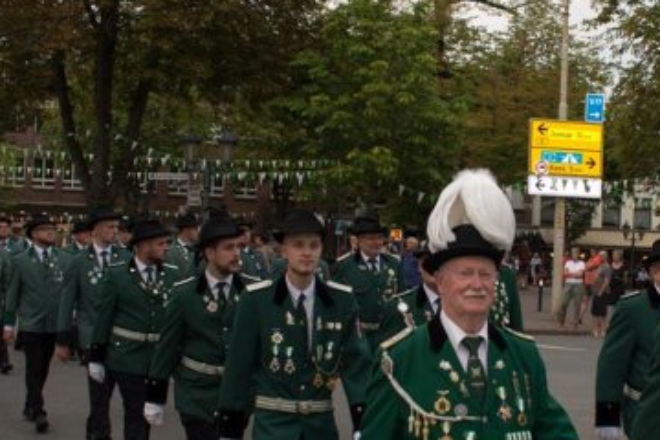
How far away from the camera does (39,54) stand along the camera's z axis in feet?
115

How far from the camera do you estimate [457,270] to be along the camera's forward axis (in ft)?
13.1

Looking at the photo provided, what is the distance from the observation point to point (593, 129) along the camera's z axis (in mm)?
30512

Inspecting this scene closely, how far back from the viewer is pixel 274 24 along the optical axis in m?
36.4

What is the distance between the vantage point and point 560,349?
24.0 metres

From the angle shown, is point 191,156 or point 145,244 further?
point 191,156

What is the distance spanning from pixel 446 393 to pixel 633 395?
3.39 meters

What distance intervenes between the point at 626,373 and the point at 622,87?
30.4m

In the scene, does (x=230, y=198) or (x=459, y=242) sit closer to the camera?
(x=459, y=242)

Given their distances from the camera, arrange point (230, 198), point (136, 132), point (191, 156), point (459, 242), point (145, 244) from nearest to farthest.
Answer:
point (459, 242), point (145, 244), point (191, 156), point (136, 132), point (230, 198)

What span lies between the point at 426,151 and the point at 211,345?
33.0m

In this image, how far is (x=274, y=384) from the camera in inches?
235

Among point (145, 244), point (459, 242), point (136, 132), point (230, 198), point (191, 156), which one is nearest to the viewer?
point (459, 242)

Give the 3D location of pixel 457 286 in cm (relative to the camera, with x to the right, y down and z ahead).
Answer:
(43, 22, 398)

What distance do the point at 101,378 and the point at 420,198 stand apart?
31996mm

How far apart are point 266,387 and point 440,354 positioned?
209 cm

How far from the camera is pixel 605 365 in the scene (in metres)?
6.72

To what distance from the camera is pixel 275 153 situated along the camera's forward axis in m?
44.8

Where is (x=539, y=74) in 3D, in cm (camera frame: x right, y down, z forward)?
(879, -612, 4964)

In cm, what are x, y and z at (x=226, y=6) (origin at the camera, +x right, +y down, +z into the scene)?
(-282, -590, 3389)

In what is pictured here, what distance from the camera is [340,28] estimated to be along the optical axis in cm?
4003

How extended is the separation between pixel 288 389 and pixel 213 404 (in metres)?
1.45

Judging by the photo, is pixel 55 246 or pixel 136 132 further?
pixel 136 132
